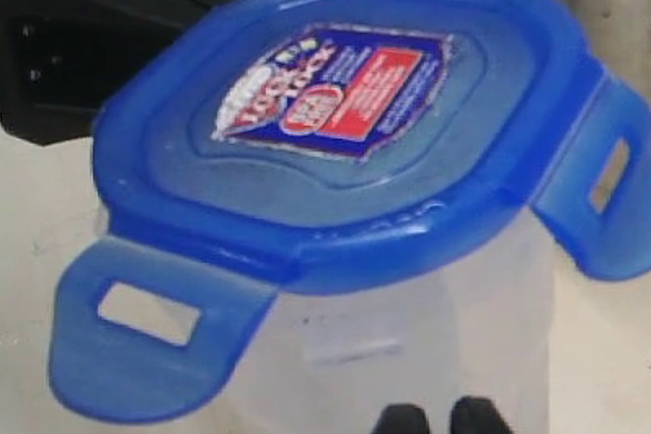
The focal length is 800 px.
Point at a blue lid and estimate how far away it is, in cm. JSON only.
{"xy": [351, 124], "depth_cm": 13.0}
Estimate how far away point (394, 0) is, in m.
0.152
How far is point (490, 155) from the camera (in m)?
0.119
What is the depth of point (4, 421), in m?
0.322
